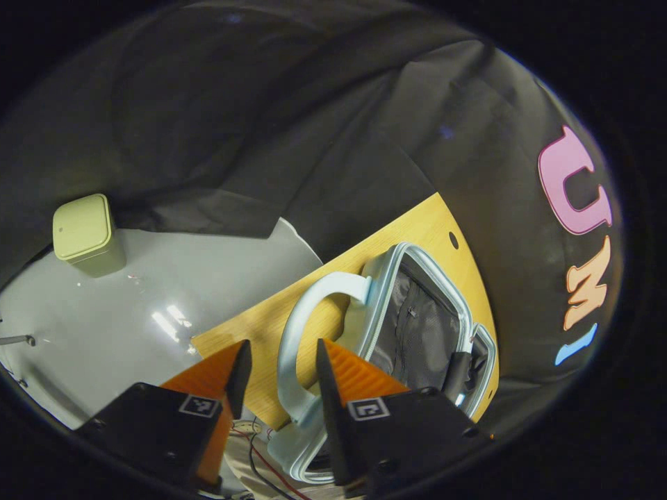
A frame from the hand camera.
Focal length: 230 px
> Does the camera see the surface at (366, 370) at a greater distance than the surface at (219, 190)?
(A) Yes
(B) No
(B)
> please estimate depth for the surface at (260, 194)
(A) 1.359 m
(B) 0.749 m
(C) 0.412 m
(B)
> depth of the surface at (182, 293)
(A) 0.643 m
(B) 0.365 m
(A)
